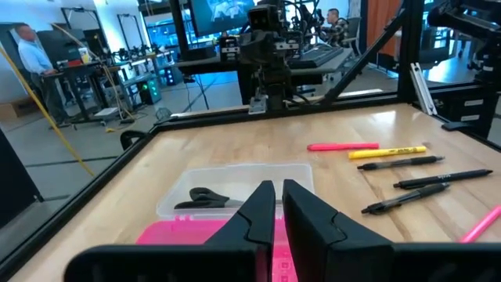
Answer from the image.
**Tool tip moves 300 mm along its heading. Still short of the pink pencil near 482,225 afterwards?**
no

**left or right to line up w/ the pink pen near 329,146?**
right

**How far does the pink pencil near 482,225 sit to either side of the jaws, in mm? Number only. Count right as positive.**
252

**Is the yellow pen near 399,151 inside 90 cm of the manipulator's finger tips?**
yes

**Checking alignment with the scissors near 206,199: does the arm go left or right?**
left

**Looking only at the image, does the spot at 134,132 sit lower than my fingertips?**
no

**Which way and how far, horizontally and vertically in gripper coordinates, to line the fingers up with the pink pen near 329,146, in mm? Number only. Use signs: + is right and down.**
(145, 125)

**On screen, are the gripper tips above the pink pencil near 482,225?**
yes

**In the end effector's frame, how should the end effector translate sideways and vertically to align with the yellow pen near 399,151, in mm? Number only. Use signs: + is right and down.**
(256, 114)

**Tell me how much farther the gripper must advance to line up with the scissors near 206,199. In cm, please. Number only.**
23.6

